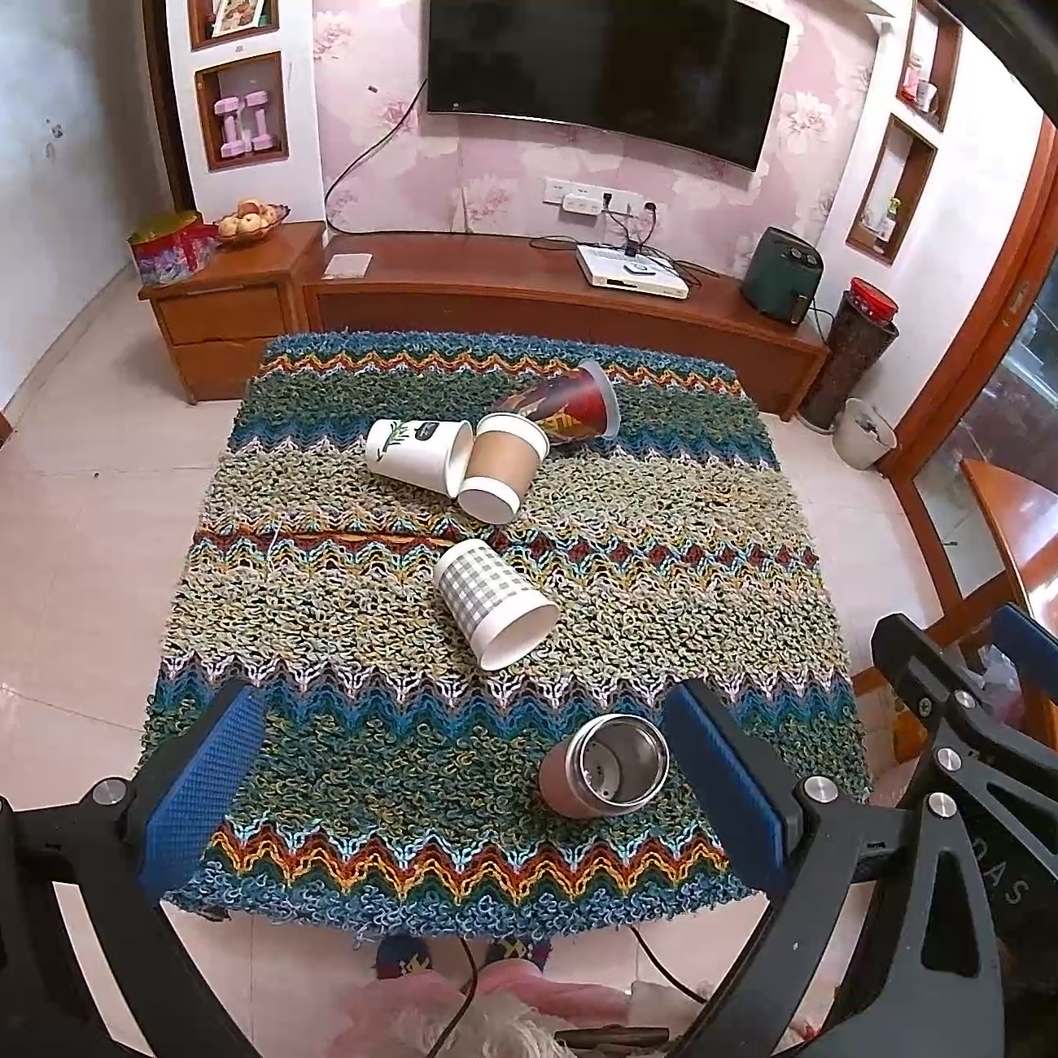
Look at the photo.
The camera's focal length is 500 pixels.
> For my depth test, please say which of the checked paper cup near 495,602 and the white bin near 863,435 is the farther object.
the white bin
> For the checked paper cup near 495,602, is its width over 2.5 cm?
Yep
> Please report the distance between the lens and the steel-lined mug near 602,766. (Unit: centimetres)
34.3 cm from the camera.
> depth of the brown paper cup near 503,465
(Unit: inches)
17.0 in.
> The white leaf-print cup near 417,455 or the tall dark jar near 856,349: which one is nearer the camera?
The white leaf-print cup.
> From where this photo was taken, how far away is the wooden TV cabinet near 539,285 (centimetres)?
I'd estimate 131.4 cm.
